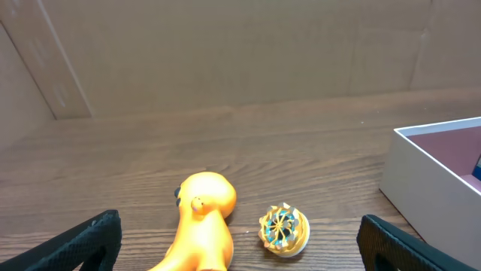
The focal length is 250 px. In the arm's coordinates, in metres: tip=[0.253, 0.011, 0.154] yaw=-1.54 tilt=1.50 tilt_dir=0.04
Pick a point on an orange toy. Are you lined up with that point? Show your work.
Orange toy: pixel (201, 249)
Going straight down, the gripper lands: below the picture
Gap right in the picture ≈ -0.043 m
Gap up in the picture ≈ 0.064 m
Picture right, in the arm's axes = (cos(yaw), sin(yaw)) = (cos(-1.54), sin(-1.54)) = (0.031, -1.000)
Picture up, in the arm's axes = (-sin(yaw), cos(yaw)) = (1.000, 0.031)
Move = gap right * picture right + gap up * picture up = -0.043 * (0.031, -1.000) + 0.064 * (1.000, 0.031) = (0.063, 0.045) m
New position = tip + move = (0.253, 0.011) + (0.063, 0.045) = (0.316, 0.056) m
Length of the move = sqrt(0.063^2 + 0.045^2) = 0.077 m
Lined up (within 0.02 m)? 0.077 >= 0.02, so no
